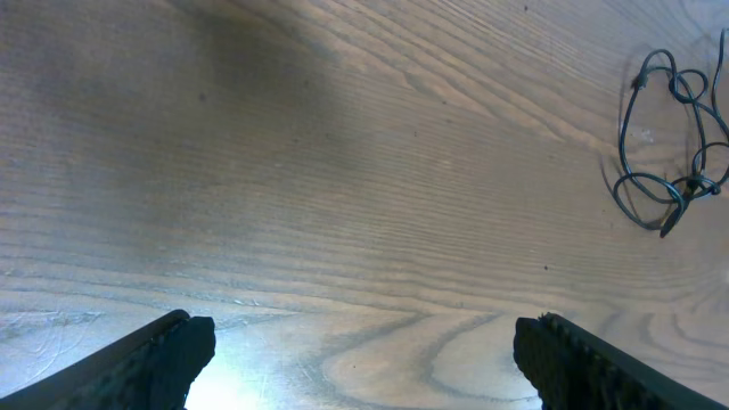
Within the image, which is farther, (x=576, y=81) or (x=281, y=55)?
(x=576, y=81)

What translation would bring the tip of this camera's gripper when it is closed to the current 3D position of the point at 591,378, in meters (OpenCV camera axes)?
(0.048, 0.002, -0.018)

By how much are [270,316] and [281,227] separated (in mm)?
58

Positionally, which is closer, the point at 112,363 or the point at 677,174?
the point at 112,363

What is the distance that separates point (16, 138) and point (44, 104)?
0.022 m

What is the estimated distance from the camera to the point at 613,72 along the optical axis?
0.448 metres

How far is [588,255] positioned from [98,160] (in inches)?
17.56

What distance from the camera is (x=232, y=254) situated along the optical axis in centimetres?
23.0

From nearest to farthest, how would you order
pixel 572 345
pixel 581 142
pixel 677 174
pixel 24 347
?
pixel 572 345, pixel 24 347, pixel 581 142, pixel 677 174

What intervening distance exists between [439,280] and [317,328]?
10.9 centimetres

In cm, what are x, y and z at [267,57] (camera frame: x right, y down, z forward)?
(-6.7, -10.0, 24.7)

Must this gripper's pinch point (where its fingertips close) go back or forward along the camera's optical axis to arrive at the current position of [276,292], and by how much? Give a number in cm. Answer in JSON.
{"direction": "forward", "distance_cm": 14.6}

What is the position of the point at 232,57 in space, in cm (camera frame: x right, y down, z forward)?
(-8.6, -9.6, 23.6)

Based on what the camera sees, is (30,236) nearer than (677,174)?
Yes

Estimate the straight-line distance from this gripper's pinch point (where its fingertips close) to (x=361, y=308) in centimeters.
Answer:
17.9

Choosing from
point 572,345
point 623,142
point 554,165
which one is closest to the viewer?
point 572,345

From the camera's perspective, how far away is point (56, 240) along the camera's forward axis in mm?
189

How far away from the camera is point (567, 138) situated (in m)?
0.397

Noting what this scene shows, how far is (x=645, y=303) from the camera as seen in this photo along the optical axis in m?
0.453

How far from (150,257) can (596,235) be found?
1.413 ft

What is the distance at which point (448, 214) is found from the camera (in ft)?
1.026

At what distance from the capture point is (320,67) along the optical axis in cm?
26.5

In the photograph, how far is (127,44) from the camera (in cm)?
20.8

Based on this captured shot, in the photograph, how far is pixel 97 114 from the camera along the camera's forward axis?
0.200m

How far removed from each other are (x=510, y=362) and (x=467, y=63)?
0.276 meters

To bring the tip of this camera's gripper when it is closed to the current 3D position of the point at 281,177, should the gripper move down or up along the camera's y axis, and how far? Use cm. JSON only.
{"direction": "up", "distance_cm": 5.4}

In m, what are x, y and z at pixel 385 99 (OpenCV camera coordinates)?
(0.014, -0.084, 0.289)
